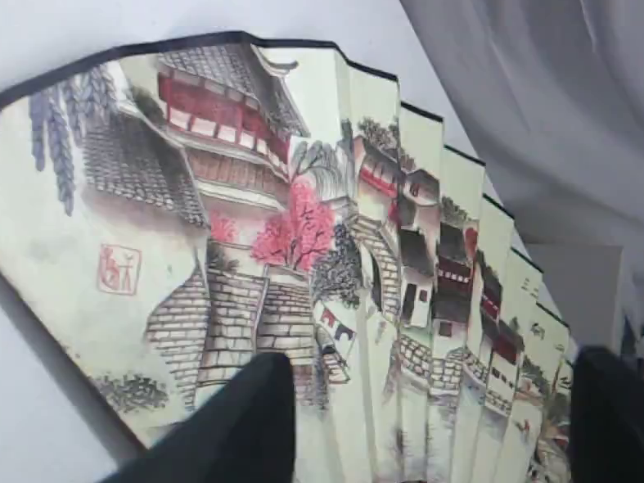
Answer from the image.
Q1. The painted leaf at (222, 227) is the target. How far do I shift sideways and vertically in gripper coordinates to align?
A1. left by 0.072 metres; down by 0.021 metres

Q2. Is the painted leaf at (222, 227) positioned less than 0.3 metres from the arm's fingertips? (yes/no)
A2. yes

